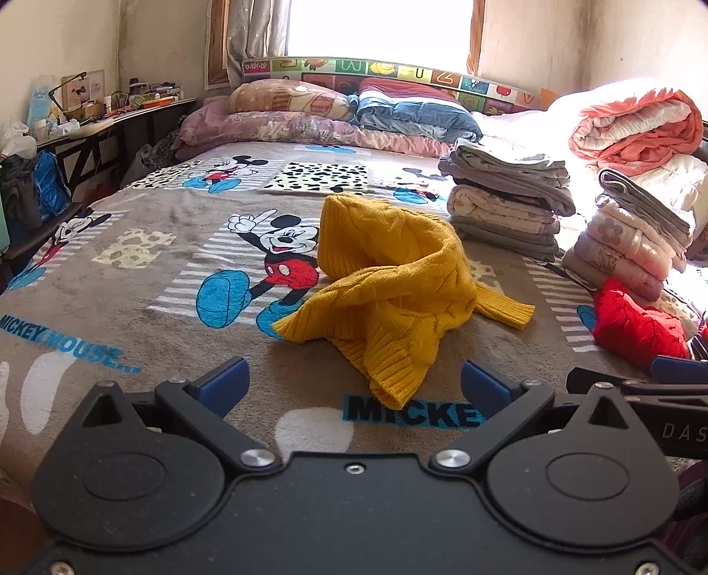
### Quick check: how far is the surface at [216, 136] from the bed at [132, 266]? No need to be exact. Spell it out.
forty-one inches

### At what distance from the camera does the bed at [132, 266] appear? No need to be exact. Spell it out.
eighteen inches

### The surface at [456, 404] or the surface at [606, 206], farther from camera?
the surface at [606, 206]

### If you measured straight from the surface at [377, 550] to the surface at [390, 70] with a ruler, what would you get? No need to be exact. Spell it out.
seventy-three inches

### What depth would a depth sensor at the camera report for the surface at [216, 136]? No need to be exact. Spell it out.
fifty inches

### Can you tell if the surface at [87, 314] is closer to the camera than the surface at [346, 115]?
yes

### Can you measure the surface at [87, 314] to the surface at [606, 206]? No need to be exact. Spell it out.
thirty-five inches

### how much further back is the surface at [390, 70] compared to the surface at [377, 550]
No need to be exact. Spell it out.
fifty-seven inches

